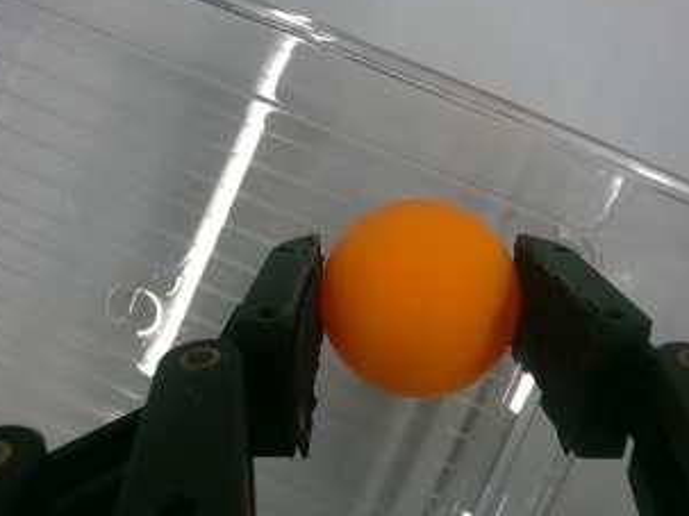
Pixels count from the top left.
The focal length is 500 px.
The orange ball — how wide is it in reality in cm? Return JSON. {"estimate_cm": 3.3}
The orange ball is how far from the camera in cm? Return JSON. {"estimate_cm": 7.8}
